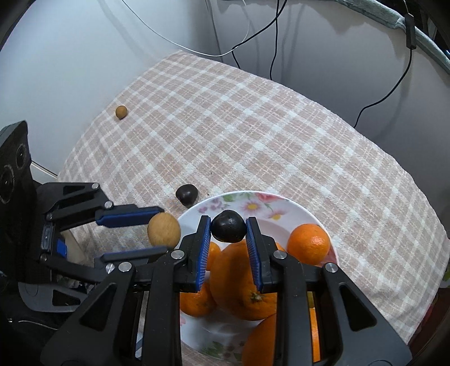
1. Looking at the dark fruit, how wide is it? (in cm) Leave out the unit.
2.4
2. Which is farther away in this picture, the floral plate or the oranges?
floral plate
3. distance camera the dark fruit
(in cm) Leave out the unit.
10.8
